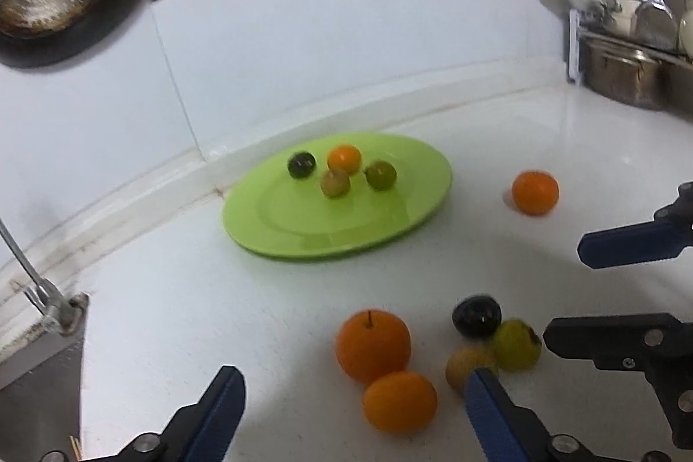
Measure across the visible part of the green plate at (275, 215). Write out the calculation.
True size ≈ 21.3 cm
Edges: (223, 221), (451, 168)
Apparent size = sqrt((451 - 223)^2 + (221 - 168)^2) = 234 px
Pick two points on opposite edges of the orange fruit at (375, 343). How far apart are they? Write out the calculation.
True size ≈ 4.0 cm
Edges: (336, 359), (408, 330)
Apparent size = sqrt((408 - 336)^2 + (359 - 330)^2) = 78 px
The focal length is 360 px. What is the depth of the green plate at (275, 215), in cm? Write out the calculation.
Depth = focal length * true size / apparent size = 360 * 21.3 / 234 = 32.8 cm
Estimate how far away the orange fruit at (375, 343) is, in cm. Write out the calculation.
Depth = focal length * true size / apparent size = 360 * 4.0 / 78 = 18.5 cm
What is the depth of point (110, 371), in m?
0.225
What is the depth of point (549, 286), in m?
0.218
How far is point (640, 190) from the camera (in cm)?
28.0
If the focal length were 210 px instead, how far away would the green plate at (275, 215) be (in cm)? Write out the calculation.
Depth = focal length * true size / apparent size = 210 * 21.3 / 234 = 19.1 cm
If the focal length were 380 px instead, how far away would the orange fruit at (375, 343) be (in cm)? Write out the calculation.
Depth = focal length * true size / apparent size = 380 * 4.0 / 78 = 19.5 cm
